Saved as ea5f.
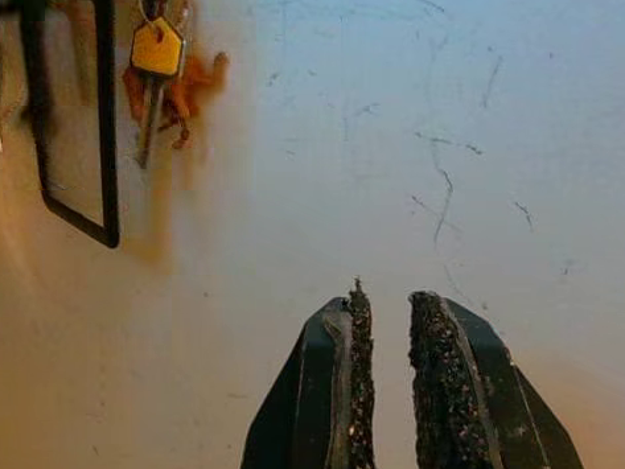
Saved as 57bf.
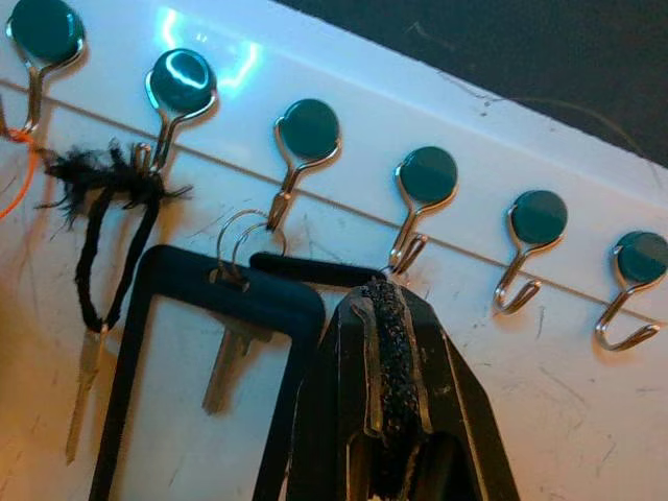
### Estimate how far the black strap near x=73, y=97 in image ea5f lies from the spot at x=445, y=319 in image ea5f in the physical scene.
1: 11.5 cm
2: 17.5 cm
2

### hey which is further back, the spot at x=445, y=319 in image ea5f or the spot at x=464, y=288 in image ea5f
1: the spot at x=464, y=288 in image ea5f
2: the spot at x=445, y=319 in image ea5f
1

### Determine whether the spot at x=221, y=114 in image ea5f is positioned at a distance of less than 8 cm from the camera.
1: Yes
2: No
2

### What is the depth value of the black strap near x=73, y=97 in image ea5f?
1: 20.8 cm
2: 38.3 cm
1

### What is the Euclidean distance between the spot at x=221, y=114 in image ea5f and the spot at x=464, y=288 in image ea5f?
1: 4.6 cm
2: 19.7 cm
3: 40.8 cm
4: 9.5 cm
4

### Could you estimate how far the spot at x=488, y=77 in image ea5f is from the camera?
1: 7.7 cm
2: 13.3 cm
2

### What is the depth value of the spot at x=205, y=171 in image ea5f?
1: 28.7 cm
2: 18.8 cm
2

